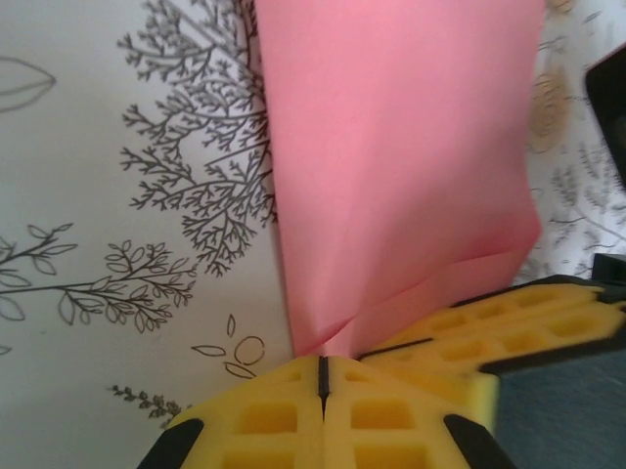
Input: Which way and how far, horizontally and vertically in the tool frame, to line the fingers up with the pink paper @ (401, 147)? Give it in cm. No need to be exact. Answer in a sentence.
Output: Aligning the claw with the pink paper @ (401, 147) in the end effector's frame takes 2cm right and 5cm up.
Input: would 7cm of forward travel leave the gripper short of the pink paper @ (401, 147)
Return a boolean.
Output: False
